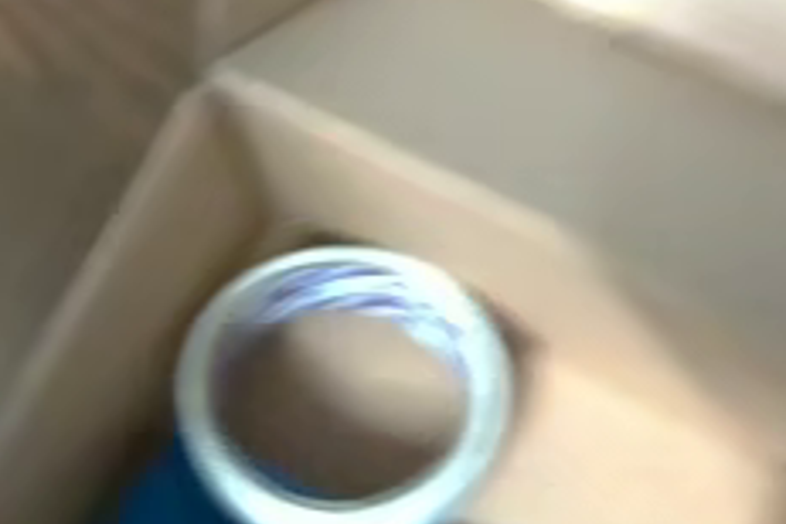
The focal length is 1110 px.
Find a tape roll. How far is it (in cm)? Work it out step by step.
Position in the image: (324, 280)
Endpoints: (178, 403), (508, 403)
Apparent span = 508 − 178 = 330 px
Physical span ≈ 9.5 cm
Depth = focal length × physical span / apparent span = 1110 × 9.5 / 330 = 32.0 cm
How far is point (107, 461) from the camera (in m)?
0.333
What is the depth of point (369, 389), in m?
0.354
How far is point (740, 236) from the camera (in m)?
0.284
